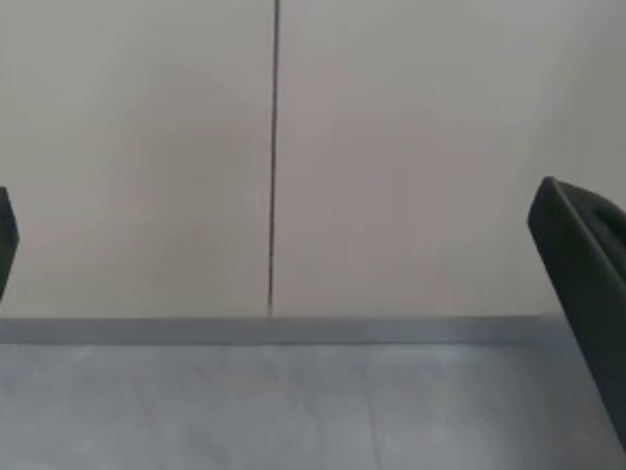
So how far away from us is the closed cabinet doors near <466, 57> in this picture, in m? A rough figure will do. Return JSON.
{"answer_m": 0.65}
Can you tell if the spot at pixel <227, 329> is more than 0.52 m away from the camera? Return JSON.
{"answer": true}
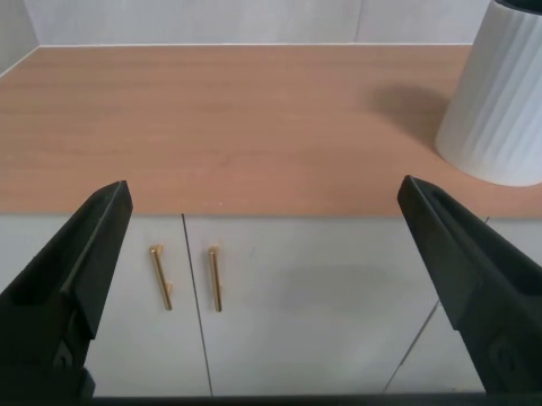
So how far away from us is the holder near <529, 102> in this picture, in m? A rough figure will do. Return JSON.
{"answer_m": 0.44}
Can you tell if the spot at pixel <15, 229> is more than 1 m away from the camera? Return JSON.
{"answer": false}
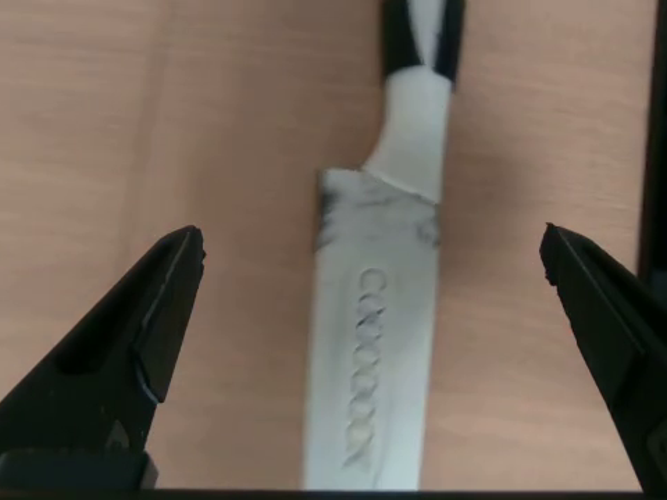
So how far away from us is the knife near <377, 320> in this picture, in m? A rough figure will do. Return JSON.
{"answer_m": 0.17}
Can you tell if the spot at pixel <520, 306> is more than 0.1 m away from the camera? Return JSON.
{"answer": true}
